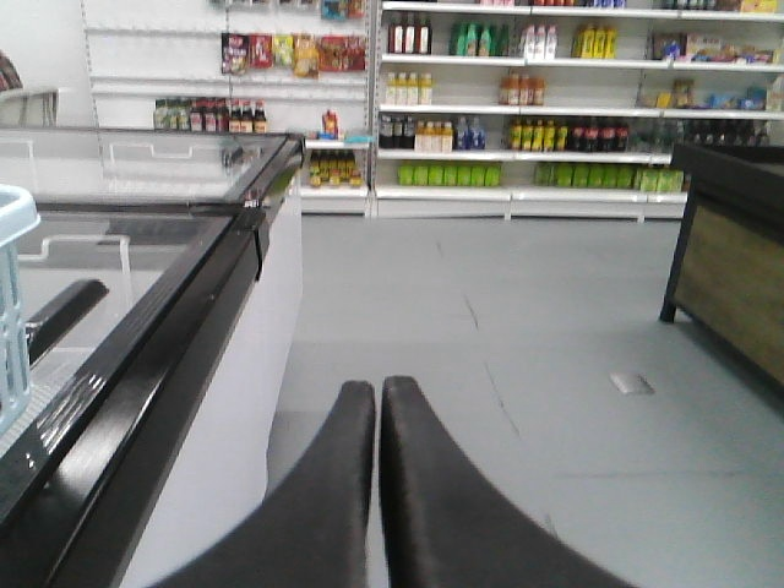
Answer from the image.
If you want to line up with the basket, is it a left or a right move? left
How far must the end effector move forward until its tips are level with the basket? approx. 9.7 inches
